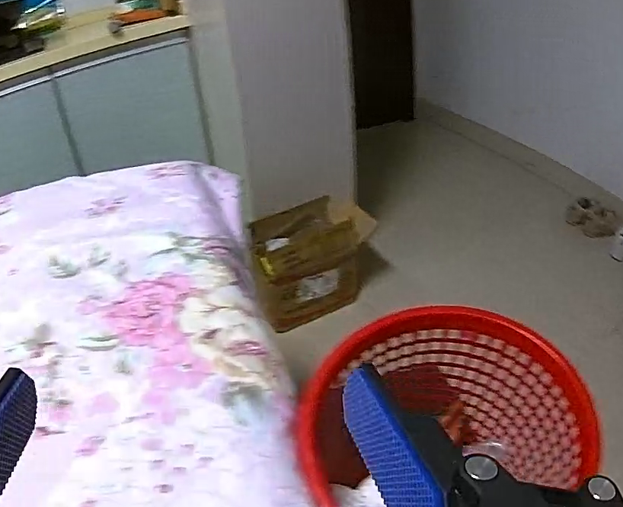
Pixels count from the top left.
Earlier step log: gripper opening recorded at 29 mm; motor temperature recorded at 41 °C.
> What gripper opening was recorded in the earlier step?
The gripper opening recorded in the earlier step was 29 mm.
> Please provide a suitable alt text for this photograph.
A gripper with blue pads reaches over a red mesh basket beside a floral-covered surface in an indoor room.
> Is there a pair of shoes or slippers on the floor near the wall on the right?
Yes, footwear can be seen on the floor close to the wall on the right.
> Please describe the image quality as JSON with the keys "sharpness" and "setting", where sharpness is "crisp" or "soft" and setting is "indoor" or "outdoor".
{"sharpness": "soft", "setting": "indoor"}
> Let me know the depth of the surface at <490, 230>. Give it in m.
1.61 meters
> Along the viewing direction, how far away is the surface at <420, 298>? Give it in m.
1.35 meters
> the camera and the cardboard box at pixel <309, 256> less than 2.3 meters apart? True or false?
true
